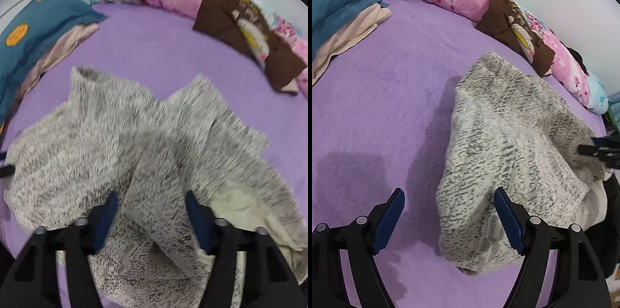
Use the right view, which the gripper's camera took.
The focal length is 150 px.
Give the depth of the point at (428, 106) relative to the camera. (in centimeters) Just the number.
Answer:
21.8
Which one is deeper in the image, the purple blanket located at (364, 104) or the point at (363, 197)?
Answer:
purple blanket located at (364, 104)
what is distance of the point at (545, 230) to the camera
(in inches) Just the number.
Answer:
2.6
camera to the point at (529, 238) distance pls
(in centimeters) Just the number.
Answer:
6.6
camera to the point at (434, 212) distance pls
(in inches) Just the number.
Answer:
6.7
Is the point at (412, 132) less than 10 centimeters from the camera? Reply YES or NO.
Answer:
NO.
